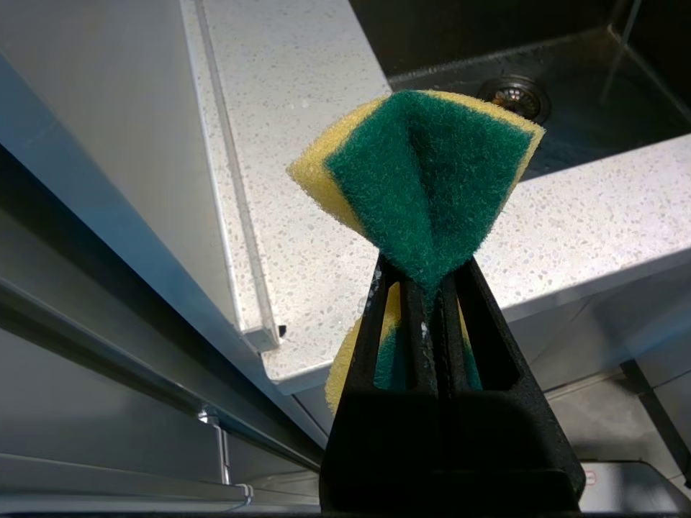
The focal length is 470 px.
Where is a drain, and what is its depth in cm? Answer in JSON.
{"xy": [512, 91], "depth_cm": 76.1}
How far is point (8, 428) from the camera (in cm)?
15.3
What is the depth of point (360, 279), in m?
0.348
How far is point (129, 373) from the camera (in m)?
0.242
